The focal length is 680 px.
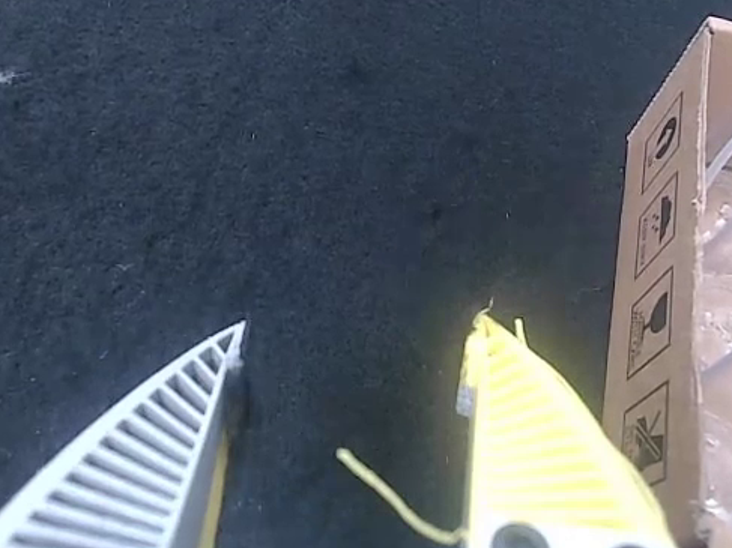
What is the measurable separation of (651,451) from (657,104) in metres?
0.118

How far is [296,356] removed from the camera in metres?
0.189

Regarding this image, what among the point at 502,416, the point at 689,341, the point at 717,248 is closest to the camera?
the point at 502,416

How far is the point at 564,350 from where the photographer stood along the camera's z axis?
7.93 inches

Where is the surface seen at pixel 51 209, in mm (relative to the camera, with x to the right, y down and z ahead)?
(-93, -19, 199)

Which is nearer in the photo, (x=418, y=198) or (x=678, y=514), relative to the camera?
(x=678, y=514)

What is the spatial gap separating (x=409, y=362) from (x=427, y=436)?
0.021m

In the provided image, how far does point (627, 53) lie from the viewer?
0.272 metres

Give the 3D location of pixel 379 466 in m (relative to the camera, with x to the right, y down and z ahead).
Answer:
(0.003, 0.049, 0.178)

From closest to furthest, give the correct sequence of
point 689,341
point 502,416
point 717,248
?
point 502,416
point 689,341
point 717,248

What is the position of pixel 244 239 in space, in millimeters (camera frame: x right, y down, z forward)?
(-37, -10, 204)

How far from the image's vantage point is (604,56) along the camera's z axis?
0.269 m

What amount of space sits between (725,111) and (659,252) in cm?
5.2

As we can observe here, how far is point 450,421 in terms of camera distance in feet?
0.612

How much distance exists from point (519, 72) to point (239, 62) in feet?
0.342

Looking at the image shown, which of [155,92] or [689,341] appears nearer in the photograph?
[689,341]

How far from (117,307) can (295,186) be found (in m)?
0.066

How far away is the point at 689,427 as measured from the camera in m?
0.142

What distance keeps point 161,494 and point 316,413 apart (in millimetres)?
98

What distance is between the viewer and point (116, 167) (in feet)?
0.687

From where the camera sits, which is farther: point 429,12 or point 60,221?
point 429,12

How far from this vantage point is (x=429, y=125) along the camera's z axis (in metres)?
0.238

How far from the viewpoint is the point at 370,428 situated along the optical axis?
0.598 ft
